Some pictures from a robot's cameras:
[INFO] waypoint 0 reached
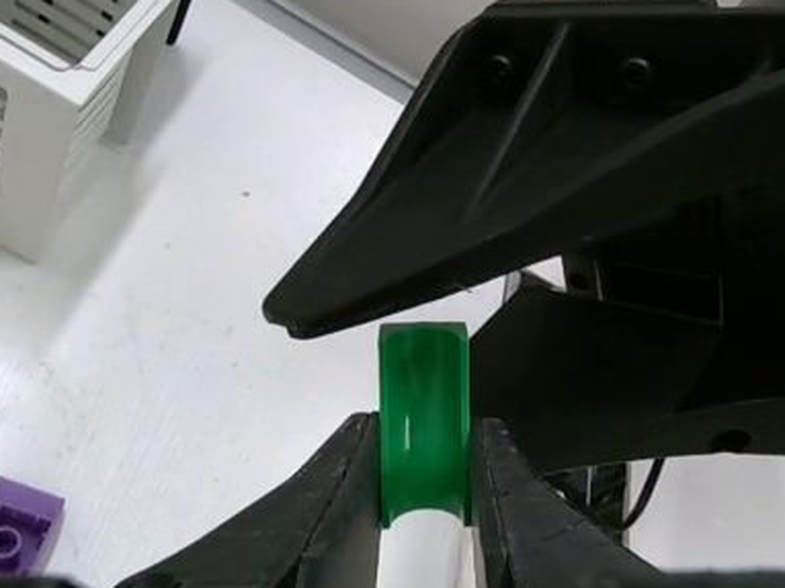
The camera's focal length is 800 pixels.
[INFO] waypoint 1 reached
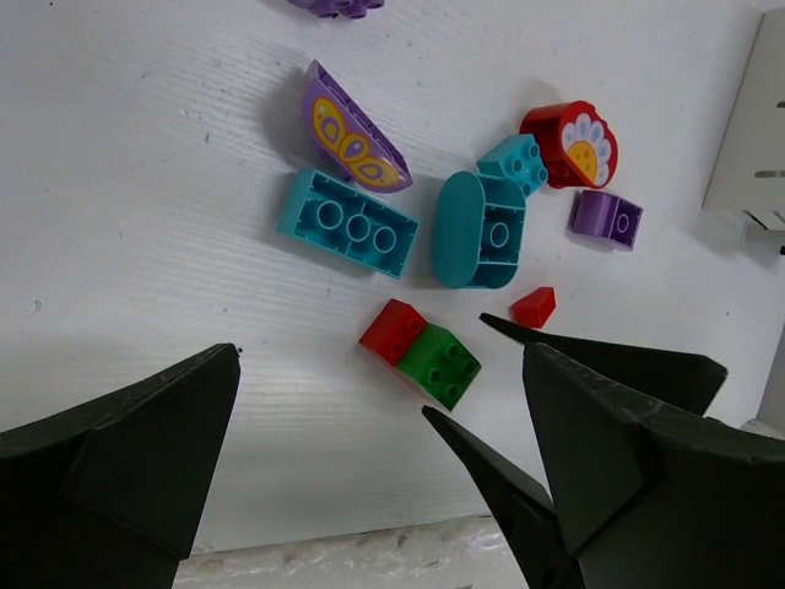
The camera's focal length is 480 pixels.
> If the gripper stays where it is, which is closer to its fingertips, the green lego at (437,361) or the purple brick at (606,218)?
the green lego
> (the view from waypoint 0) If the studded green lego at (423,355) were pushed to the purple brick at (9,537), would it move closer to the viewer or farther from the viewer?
farther
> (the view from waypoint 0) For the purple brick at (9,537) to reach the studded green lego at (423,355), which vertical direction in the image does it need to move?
up
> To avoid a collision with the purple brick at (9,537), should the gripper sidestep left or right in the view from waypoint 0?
right
